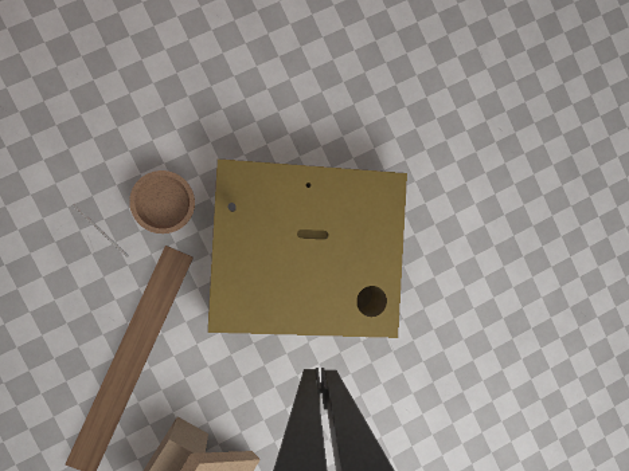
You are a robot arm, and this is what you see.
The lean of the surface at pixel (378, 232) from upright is 90°.
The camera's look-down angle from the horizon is 81°.
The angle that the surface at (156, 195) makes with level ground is 0°.
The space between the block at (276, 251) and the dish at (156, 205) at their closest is 22 millimeters.
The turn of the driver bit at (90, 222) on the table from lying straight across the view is 45°.
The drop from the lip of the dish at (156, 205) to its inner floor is 16 millimeters.
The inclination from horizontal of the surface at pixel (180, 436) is 90°.
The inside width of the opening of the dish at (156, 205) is 52 millimeters.
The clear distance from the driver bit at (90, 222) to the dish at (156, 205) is 34 millimeters.
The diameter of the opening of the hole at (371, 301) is 30 millimeters.
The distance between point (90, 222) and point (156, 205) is 66 millimeters.
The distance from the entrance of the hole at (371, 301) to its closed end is 50 millimeters.
